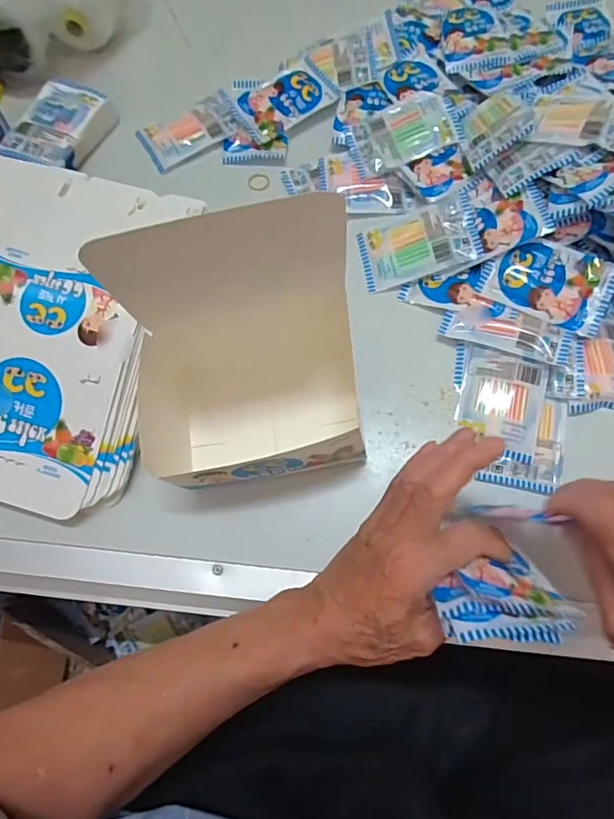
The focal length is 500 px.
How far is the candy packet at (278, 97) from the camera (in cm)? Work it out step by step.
Endpoints: (241, 126), (324, 80)
Physical size ~ 9.6 cm
Apparent size = sqrt((324 - 241)**2 + (126 - 80)**2) = 95 px
Depth = focal length * physical size / apparent size = 500 * 9.6 / 95 = 50.5 cm
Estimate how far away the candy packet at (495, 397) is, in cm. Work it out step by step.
Endpoints: (524, 360), (504, 457)
Physical size ~ 7.9 cm
Apparent size = sqrt((524 - 504)**2 + (457 - 360)**2) = 99 px
Depth = focal length * physical size / apparent size = 500 * 7.9 / 99 = 39.9 cm
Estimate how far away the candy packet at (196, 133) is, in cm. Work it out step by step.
Endpoints: (147, 154), (233, 111)
Physical size ~ 9.6 cm
Apparent size = sqrt((233 - 147)**2 + (154 - 111)**2) = 96 px
Depth = focal length * physical size / apparent size = 500 * 9.6 / 96 = 50.0 cm
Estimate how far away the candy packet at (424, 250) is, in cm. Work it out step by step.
Endpoints: (362, 268), (473, 223)
Physical size ~ 10.5 cm
Apparent size = sqrt((473 - 362)**2 + (268 - 223)**2) = 120 px
Depth = focal length * physical size / apparent size = 500 * 10.5 / 120 = 43.8 cm
